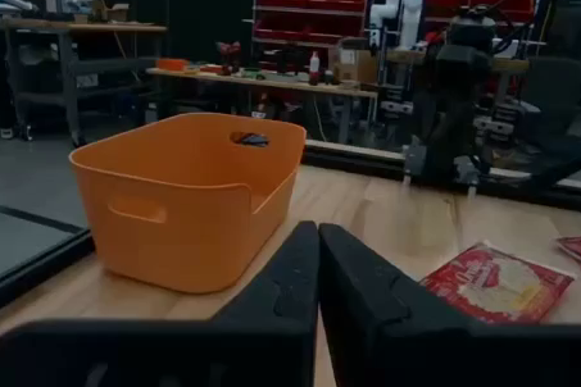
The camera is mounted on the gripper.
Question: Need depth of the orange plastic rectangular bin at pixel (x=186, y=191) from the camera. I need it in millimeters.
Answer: 338 mm

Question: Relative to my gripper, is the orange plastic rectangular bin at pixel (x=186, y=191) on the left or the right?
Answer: left

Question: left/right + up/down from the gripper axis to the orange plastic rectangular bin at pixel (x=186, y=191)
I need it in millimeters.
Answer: left: 91 mm, then down: 75 mm

